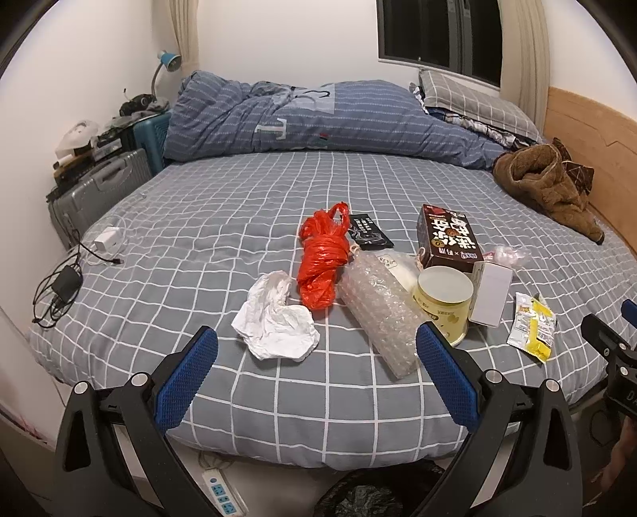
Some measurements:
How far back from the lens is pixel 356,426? Roughly 19.4 cm
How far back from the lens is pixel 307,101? Roughly 81.7 cm
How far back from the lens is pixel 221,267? Roughly 35.3 cm
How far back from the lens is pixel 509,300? Roughly 28.9 cm
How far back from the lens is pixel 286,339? Roughly 24.1 cm
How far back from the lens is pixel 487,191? Roughly 64.7 cm
